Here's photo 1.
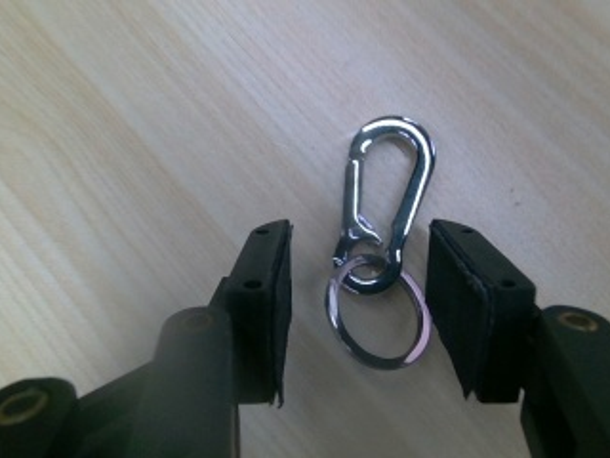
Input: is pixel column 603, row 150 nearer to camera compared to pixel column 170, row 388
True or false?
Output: false
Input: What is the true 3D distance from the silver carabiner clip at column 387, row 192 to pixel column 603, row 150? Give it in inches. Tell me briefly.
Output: Close to 2.4 in.
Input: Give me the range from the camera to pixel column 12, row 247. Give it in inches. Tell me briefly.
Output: Maybe 5.0 in.
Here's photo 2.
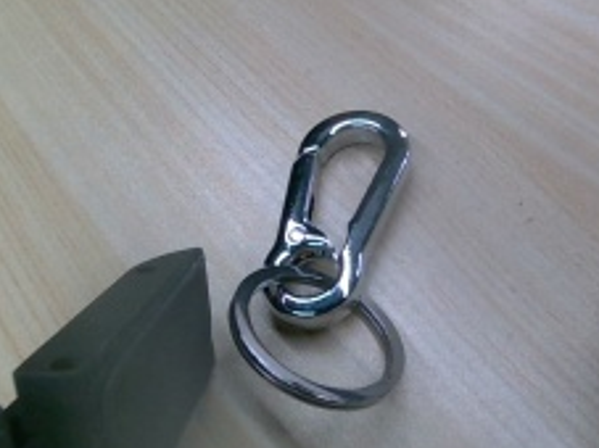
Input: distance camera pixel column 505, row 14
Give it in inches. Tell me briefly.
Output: I'd estimate 5.6 in.
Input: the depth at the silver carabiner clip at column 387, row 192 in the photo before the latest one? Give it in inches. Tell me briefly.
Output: It's 4.6 in away.
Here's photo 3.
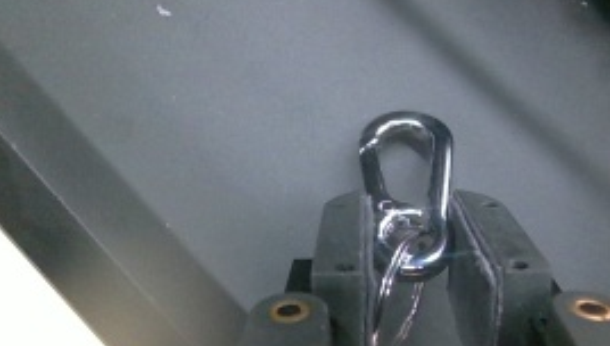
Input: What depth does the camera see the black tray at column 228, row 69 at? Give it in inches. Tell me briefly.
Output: 5.6 in, roughly.
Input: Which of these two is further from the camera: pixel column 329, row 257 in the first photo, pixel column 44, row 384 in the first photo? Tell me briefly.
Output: Farther: pixel column 329, row 257 in the first photo
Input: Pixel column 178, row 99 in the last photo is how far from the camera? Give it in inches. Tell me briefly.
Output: Close to 5.6 in.
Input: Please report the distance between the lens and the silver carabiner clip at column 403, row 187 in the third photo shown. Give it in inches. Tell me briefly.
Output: Close to 4.7 in.
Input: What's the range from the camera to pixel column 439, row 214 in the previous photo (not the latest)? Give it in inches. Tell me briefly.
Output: I'd estimate 4.5 in.
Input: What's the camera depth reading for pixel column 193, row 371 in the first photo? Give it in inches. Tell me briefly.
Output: 2.3 in.
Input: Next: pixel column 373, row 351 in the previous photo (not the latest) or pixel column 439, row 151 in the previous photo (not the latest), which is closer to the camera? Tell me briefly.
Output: pixel column 373, row 351 in the previous photo (not the latest)
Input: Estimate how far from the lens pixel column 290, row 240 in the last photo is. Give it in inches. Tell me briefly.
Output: Close to 5.3 in.
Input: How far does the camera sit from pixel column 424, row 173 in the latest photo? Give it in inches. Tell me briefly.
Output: Close to 4.7 in.
